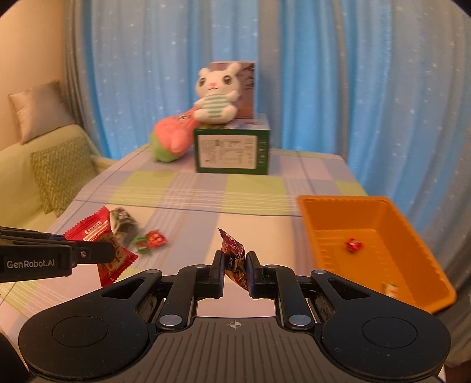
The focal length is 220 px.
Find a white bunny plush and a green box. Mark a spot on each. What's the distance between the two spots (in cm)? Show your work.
White bunny plush: at (218, 88), depth ≈ 53.0 cm
Green box: at (236, 146), depth ≈ 56.8 cm
Offset across the image ≈ 16.3 cm
Depth offset = 56.8 - 53.0 = 3.8 cm
Total distance = sqrt(offset across the image^2 + depth offset^2) = sqrt(16.3^2 + 3.8^2) = 16.7 cm
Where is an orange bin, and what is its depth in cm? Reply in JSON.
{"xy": [394, 255], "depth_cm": 32.5}
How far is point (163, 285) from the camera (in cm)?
8.3
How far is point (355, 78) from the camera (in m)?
0.619
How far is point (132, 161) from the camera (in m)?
0.708
